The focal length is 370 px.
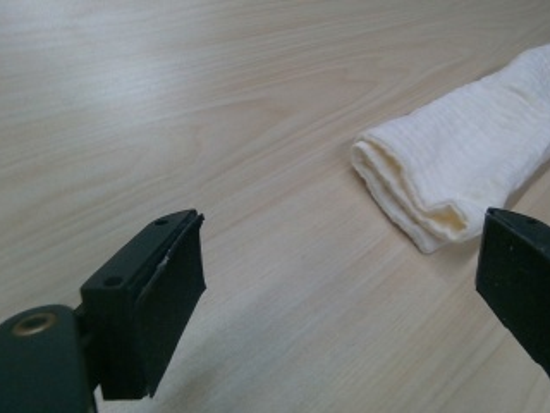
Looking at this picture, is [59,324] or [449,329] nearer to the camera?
[59,324]

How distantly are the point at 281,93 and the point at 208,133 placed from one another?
0.194 ft

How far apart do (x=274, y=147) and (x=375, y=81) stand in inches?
4.24

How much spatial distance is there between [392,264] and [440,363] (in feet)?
0.152

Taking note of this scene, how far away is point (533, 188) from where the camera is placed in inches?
8.59

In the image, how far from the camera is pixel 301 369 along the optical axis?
0.137 metres

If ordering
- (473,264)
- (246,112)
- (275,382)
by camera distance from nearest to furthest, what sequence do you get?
1. (275,382)
2. (473,264)
3. (246,112)

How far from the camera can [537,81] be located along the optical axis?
238mm

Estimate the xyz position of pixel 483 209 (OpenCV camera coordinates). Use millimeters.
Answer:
(100, 1, 170)

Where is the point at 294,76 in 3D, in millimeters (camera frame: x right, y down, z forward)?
(14, -86, 248)

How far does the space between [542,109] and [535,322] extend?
20.6cm

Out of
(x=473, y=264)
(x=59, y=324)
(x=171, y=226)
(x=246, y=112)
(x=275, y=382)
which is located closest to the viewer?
(x=59, y=324)

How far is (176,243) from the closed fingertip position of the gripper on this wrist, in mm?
49

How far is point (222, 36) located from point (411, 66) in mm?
145

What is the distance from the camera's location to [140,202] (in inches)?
6.70

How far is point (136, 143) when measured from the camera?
0.625 ft

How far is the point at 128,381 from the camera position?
0.069 metres

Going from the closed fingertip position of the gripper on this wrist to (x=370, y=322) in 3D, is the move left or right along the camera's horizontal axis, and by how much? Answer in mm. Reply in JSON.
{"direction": "right", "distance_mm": 21}

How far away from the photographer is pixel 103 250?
0.505ft

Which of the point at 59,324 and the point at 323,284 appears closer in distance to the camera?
the point at 59,324

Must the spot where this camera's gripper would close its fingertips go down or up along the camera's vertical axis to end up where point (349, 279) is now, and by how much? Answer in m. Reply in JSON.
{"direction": "down", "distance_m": 0.025}

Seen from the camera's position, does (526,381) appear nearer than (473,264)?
Yes

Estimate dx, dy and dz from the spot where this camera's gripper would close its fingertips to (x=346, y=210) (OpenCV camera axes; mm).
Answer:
(17, -5, 73)

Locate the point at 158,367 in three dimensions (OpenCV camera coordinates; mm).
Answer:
(-23, 32, 75)

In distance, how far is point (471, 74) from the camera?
0.959ft

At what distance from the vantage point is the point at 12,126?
18.4cm

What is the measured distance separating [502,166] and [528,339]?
14.7cm
